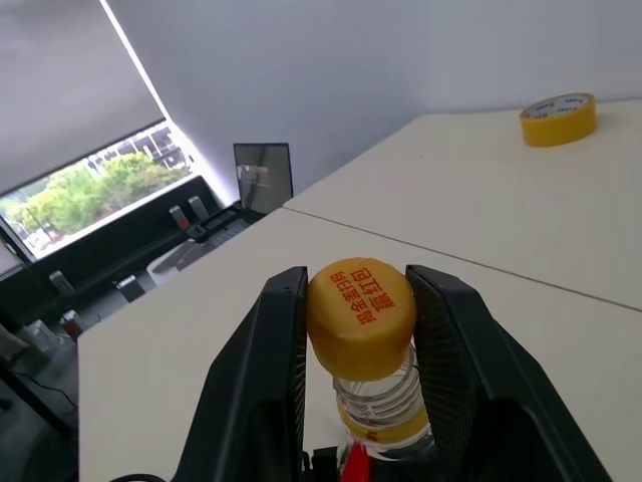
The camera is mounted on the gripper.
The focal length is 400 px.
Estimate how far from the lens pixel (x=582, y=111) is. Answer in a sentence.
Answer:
Pixel (x=582, y=111) sits 17 in from the camera.
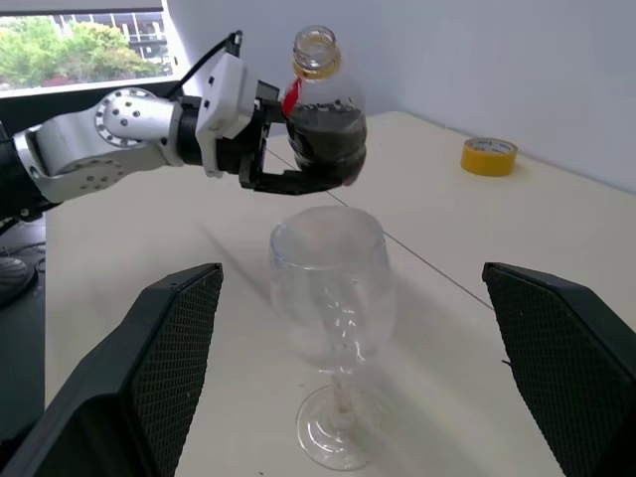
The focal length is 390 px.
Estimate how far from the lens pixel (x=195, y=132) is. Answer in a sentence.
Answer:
Pixel (x=195, y=132) sits 11 in from the camera.
